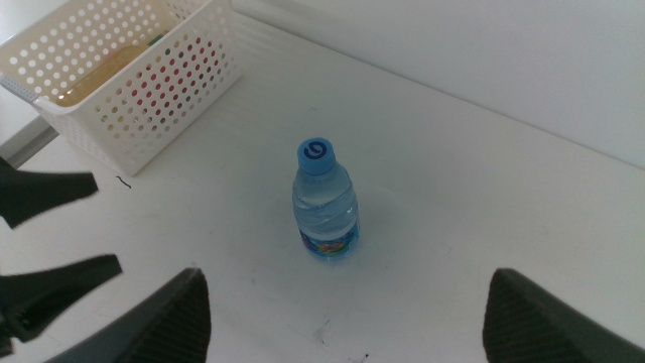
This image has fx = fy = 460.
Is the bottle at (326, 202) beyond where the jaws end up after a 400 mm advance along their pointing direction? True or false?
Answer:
false
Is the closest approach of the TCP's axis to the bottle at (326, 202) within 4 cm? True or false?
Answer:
false
